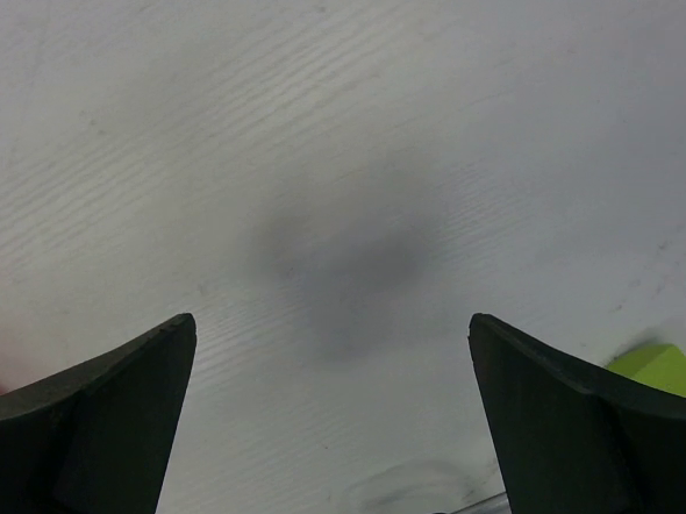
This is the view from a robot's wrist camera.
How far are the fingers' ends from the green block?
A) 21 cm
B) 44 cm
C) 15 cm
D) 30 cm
C)
